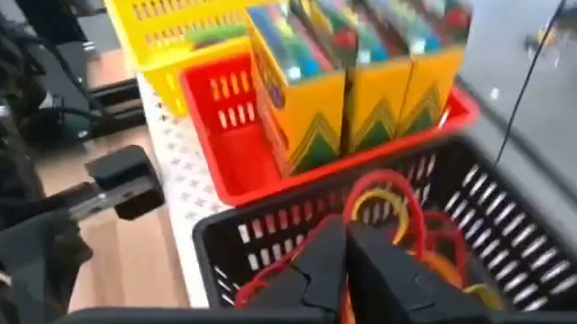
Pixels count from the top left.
**I'd like to know which is nearer the camera: the spot at pixel (377, 299) or the spot at pixel (14, 316).
A. the spot at pixel (14, 316) B. the spot at pixel (377, 299)**
B

**Between the spot at pixel (129, 257) and the spot at pixel (62, 213), which is at greater depth?
A. the spot at pixel (129, 257) B. the spot at pixel (62, 213)**
A

**Checking: how far is the spot at pixel (14, 316) from the spot at pixel (256, 78)?
A. 0.252 metres B. 0.359 metres C. 0.176 metres**
C

**Would you say the spot at pixel (9, 48) is behind the spot at pixel (256, 78), depth-wise, from the camera's view?
A. Yes B. No**
A

**From this vantage point, how far off is the spot at pixel (48, 85)?
A. 0.453 metres B. 0.307 metres**
A

**How far are the spot at pixel (62, 213) and the spot at pixel (9, 48) from each other?
A. 0.168 metres B. 0.349 metres C. 0.725 metres**
A

